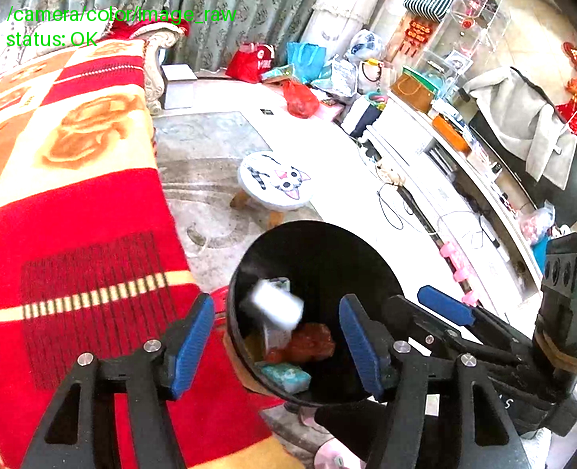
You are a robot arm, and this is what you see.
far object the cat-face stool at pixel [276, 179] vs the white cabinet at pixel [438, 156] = the white cabinet
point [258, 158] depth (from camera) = 82.8 centimetres
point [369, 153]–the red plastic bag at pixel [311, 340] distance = 145.9 centimetres
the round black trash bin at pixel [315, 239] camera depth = 29.8 centimetres
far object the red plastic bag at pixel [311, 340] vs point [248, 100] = point [248, 100]
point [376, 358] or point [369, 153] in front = point [376, 358]
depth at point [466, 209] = 111.7 centimetres
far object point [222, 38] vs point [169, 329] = point [222, 38]
